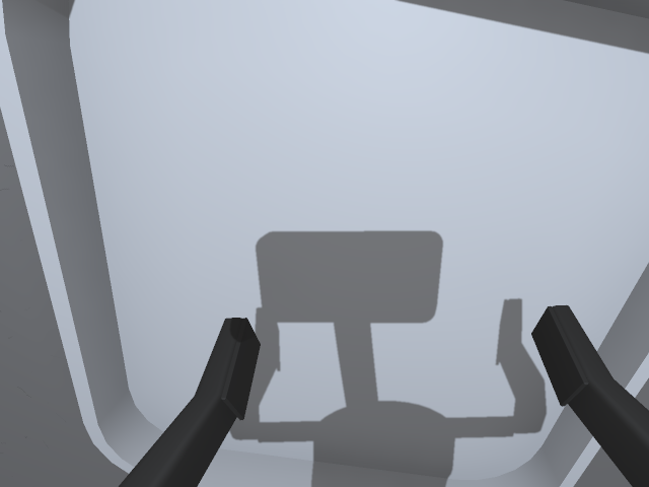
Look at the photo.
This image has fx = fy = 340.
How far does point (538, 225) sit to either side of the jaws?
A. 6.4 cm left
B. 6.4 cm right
B

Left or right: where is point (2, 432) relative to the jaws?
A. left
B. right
A

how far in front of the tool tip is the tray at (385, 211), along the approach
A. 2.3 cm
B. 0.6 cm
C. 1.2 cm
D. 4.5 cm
D

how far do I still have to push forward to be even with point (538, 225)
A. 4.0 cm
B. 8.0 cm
A

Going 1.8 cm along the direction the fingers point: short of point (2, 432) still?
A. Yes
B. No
B

